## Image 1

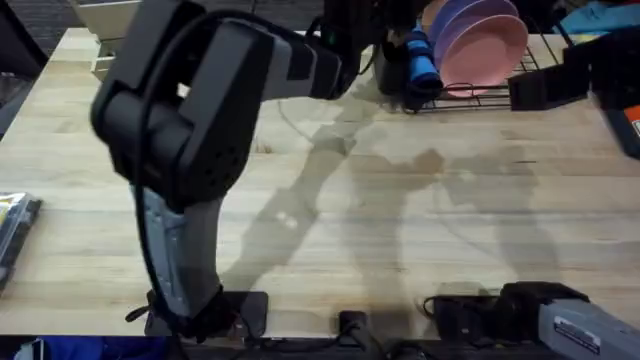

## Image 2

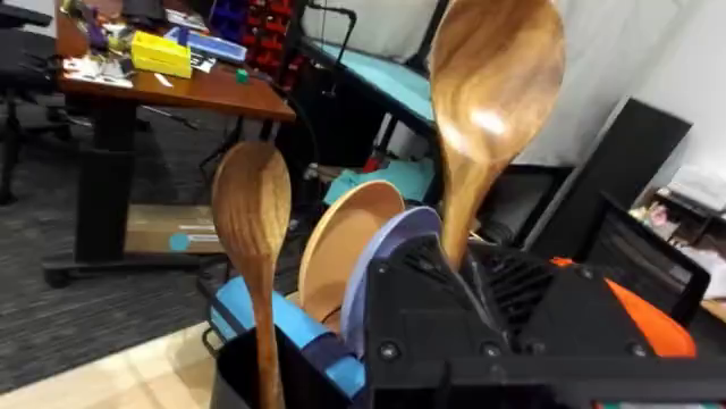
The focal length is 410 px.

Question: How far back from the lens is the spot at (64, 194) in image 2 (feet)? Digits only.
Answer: 5.6

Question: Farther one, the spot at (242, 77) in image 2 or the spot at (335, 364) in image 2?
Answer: spot at (242, 77) in image 2

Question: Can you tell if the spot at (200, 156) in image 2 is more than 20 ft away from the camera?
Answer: No.

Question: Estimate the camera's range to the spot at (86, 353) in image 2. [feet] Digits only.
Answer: 3.9

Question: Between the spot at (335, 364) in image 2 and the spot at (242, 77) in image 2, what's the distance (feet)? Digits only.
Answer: 4.3

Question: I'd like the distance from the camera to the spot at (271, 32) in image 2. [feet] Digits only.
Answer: 8.4

